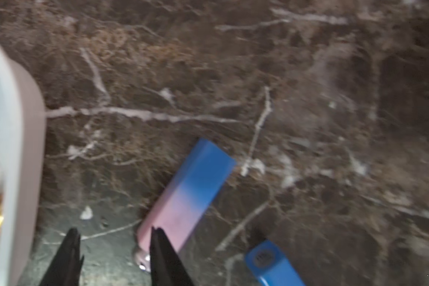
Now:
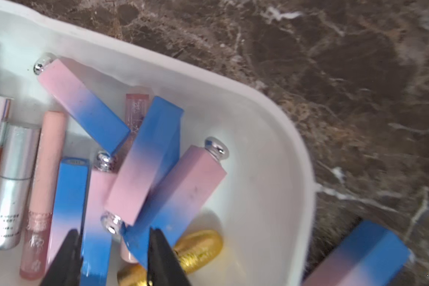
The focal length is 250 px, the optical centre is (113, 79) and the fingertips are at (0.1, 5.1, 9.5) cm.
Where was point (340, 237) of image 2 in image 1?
[179, 163]
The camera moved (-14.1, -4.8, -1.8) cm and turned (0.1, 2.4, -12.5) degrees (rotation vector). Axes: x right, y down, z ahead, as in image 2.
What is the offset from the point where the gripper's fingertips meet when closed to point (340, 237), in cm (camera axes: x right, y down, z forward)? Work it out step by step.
In image 1: (179, 163)
Lens distortion: small
With the camera's turn undone = (179, 163) rotated by (-0.1, -2.4, 12.5) degrees = (148, 174)
Disparity in x = 148 - 340 = -192 px
Pixels from centre = 148 - 113 = 35 px
Depth = (focal length * move right - pixels from centre * move ahead) / disparity = (250 * (-14.1) - 35 * (-1.8)) / (-192) = (-3525 - (-63)) / (-192) = -3462 / (-192) = 18.0 cm
Right of the camera: about 16.5 cm
Down from the camera: about 10.6 cm
From the fingertips = (right, down, depth) - fingertips = (16.5, 10.6, 18.0) - (0.1, 5.1, 9.5) = (16.4, 5.5, 8.5) cm
Would the fingertips close on that exact spot? no
